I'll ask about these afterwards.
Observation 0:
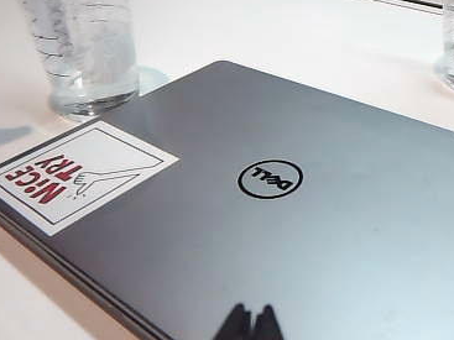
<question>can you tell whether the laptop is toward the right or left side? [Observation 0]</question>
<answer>right</answer>
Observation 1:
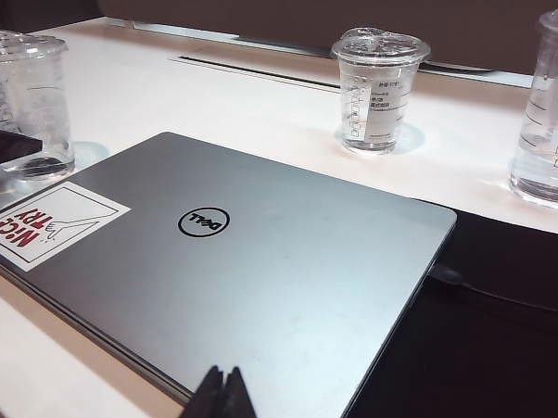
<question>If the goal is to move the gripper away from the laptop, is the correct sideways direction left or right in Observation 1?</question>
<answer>right</answer>
